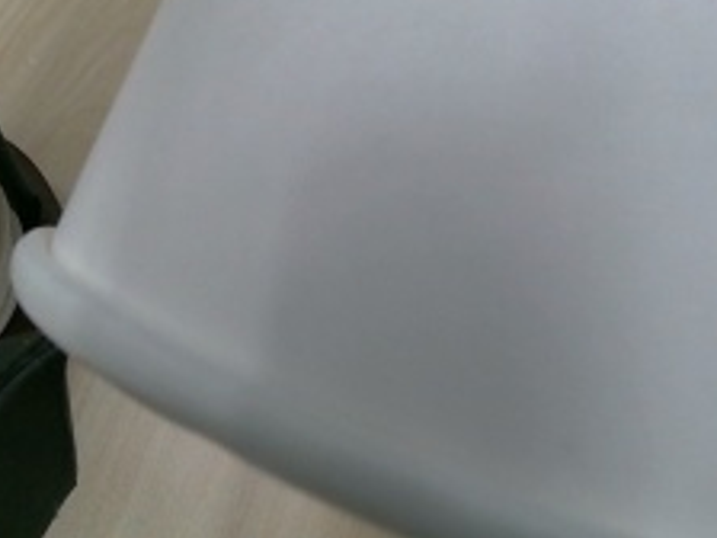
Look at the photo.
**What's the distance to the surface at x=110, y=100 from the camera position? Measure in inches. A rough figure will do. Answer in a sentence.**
From the viewpoint of this photo, the surface at x=110, y=100 is 9 in away.

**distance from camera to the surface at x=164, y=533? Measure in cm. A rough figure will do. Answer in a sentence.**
In camera coordinates, the surface at x=164, y=533 has a depth of 17 cm.

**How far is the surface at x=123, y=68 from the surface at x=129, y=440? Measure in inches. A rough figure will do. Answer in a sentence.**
The 3D distance between the surface at x=123, y=68 and the surface at x=129, y=440 comes to 5 in.

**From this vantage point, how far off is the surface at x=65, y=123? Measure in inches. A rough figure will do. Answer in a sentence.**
Relative to the camera, the surface at x=65, y=123 sits at a depth of 9 in.

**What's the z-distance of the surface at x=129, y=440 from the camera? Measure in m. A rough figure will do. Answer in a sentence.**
The distance between the lens and the surface at x=129, y=440 is 0.18 m.

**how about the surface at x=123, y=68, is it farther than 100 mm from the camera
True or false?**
true

